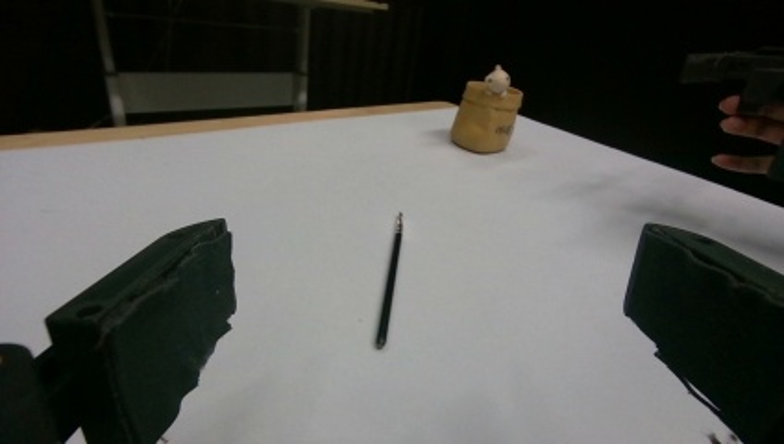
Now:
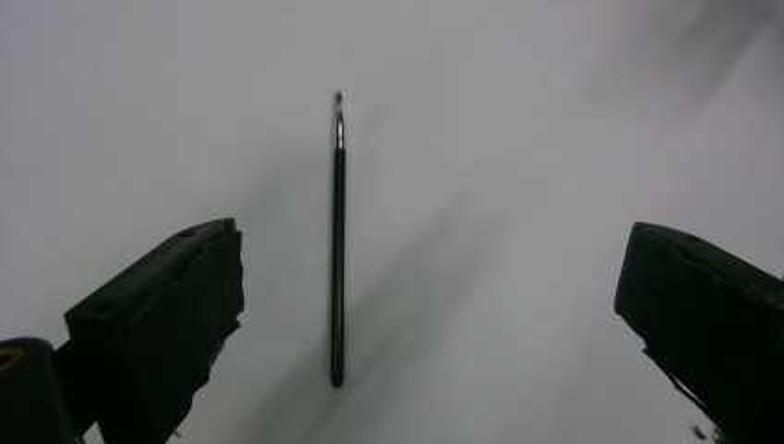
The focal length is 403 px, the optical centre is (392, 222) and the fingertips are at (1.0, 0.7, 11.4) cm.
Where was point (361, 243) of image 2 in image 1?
[411, 275]
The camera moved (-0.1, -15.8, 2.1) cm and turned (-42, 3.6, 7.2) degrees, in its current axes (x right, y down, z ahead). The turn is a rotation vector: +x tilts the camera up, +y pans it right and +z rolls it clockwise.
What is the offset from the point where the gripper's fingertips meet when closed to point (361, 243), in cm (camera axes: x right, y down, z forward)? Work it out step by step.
Same point in image 1: (411, 275)
Lens distortion: small
Corrected for the turn = (411, 275) rotated by (42, -3.6, -7.2) degrees = (371, -56)
Shift in y = -56 − 243 = -299 px
Pixels from centre = -56 − 222 = -278 px
Depth = (focal length × move down − pixels from centre × move ahead) / shift = (403 × (-15.8) − (-278) × 2.1) / (-299) = (-6367.4 − (-583.8)) / (-299) = -5783.6 / (-299) = 19.3 cm
Right of the camera = (x − centre x) × depth / focal length = (361 − 392) × 19.3 / 403 = -1.5 cm
Down from the camera = (y − centre y) × depth / focal length = (243 − 222) × 19.3 / 403 = 1.0 cm
Offset = (right, down, depth) − fingertips = (-1.5, 1.0, 19.3) − (1.0, 0.7, 11.4) = (-2.5, 0.3, 7.9) cm
Would the fingertips close on that exact spot? no
